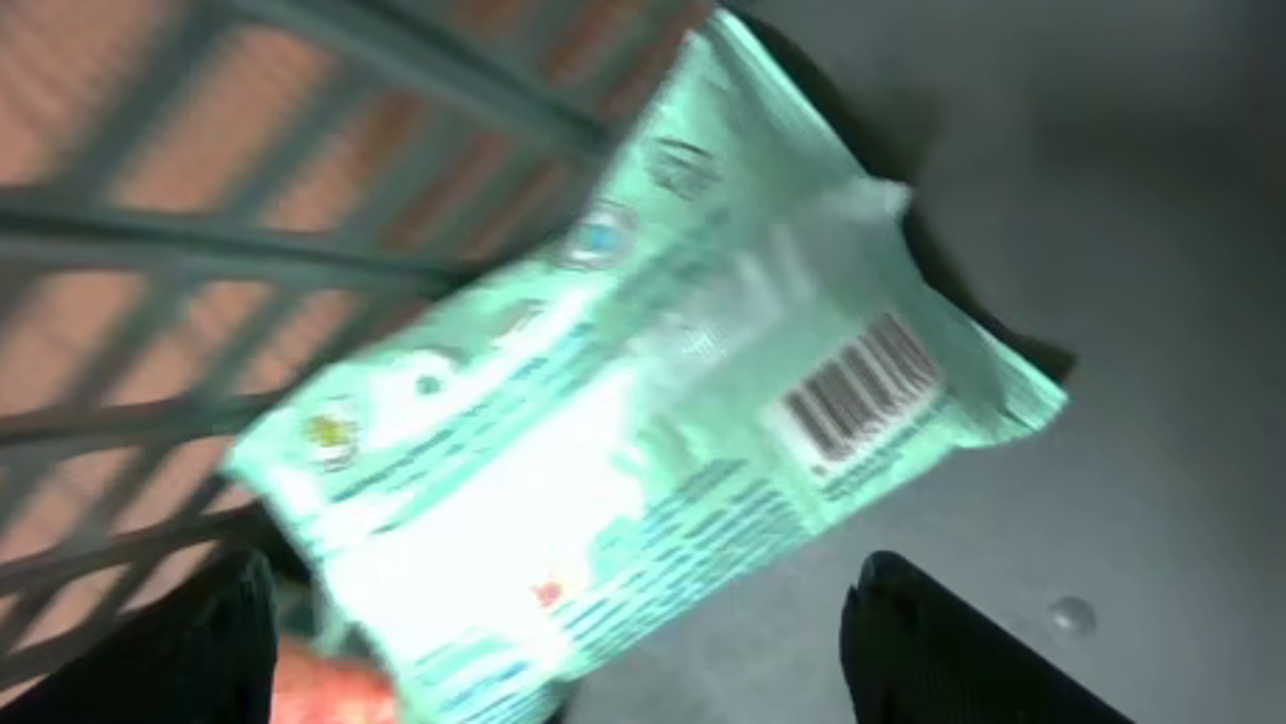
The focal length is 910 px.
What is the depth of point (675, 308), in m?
0.14
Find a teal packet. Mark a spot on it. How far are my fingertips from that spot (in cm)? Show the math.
Where the fingertips would meet: pixel (546, 603), depth ≈ 9.5 cm
Teal packet: pixel (644, 409), depth ≈ 14.1 cm
Ahead = object depth − fingertip depth = 14.1 − 9.5 = 4.6 cm
Right of the fingertips ≈ 1.5 cm
Down from the fingertips ≈ -1.4 cm
Total distance = √(ahead² + right² + down²) = √(4.6² + 1.5² + (-1.4)²) = 5.0 cm
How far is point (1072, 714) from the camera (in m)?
0.06
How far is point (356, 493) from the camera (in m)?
0.15
